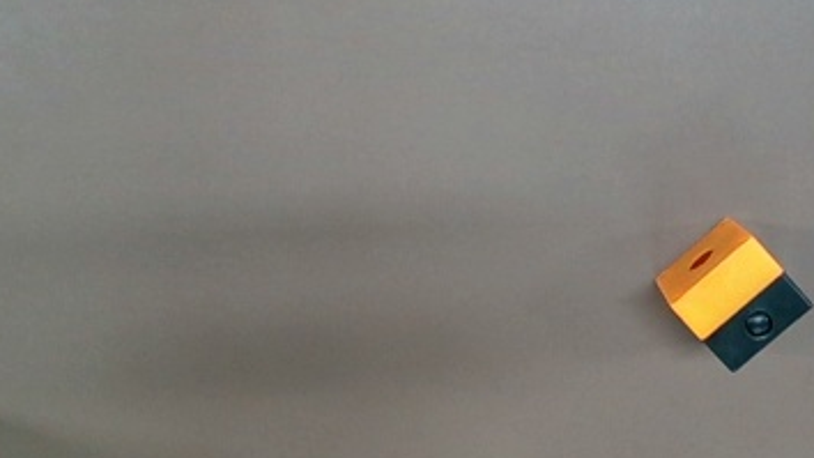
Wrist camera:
Does a 20 cm opening suffice to grasp the orange block across its width? Reply YES or NO.
Answer: YES
For this image, determine the depth of the orange block. Use cm.
Answer: 58.2 cm
